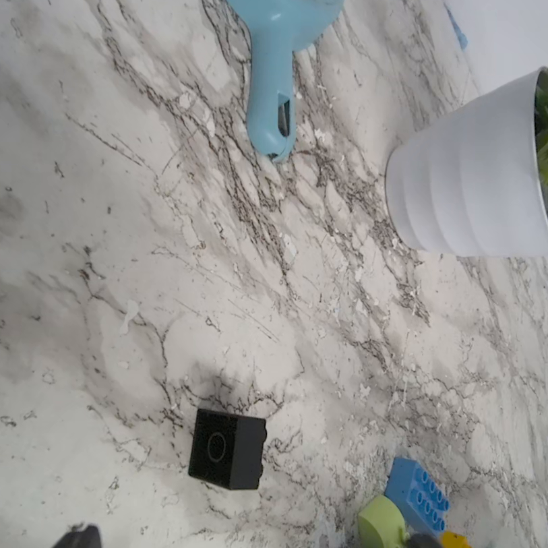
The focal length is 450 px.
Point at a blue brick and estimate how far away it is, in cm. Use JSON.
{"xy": [415, 494], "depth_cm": 34.7}
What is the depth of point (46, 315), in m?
0.188
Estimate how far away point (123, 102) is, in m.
0.218
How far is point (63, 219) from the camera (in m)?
0.194
